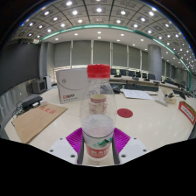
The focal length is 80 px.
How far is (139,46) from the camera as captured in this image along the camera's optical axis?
13.322 feet

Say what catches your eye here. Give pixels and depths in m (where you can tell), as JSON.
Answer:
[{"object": "white table", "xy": [149, 118], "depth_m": 0.331}, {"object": "clear bottle", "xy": [97, 114]}, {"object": "worktop", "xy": [144, 122], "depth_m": 0.303}]

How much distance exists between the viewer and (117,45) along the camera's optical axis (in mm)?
4393

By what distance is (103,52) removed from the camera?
4527 millimetres

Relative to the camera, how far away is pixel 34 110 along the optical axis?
0.355 metres

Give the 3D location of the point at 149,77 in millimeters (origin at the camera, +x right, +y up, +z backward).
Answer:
(2403, 956, -2942)

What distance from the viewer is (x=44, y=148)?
0.517 feet

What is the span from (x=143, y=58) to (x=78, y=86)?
6.751m

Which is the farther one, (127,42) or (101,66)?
(127,42)

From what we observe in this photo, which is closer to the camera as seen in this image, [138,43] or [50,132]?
[50,132]

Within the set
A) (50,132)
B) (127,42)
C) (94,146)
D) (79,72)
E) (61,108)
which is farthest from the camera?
(127,42)

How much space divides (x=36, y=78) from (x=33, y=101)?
392.2 centimetres

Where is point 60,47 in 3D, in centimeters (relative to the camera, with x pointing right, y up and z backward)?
(-252.9, 335.3, -382.3)

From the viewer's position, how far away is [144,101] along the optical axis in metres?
0.530

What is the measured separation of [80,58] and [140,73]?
15.057 feet

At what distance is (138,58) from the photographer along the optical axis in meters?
4.898

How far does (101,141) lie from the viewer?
0.098 m

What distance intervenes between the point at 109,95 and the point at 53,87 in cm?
479.8
